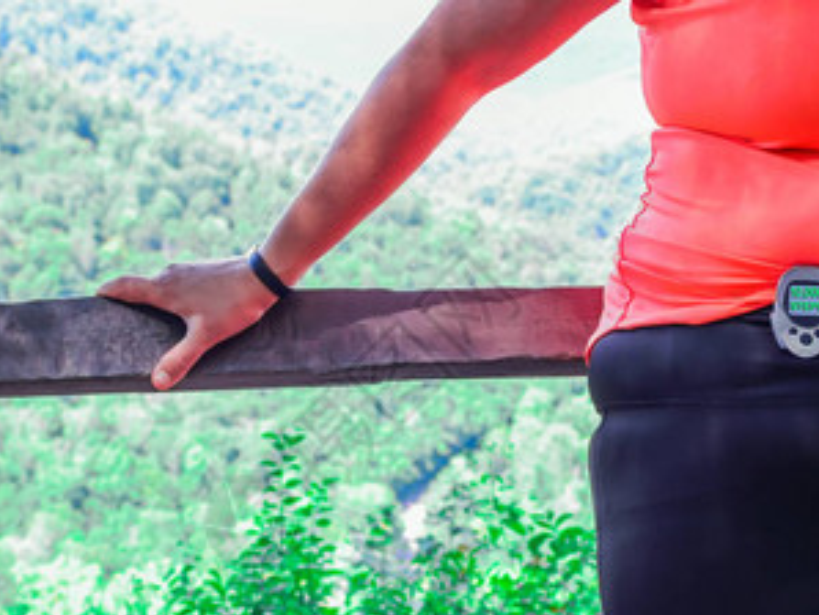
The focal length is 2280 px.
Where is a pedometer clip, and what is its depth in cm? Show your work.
Position in the image: (806, 311)
Edge pixels: (806, 355), (809, 267)
Size in the image = sqrt((809 - 806)^2 + (355 - 267)^2) = 88 px
Real size ≈ 6.8 cm
Depth = focal length * real size / size in the image = 2280 * 6.8 / 88 = 176.2 cm
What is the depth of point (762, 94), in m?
1.805
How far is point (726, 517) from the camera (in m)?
1.765
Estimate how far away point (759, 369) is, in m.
1.775
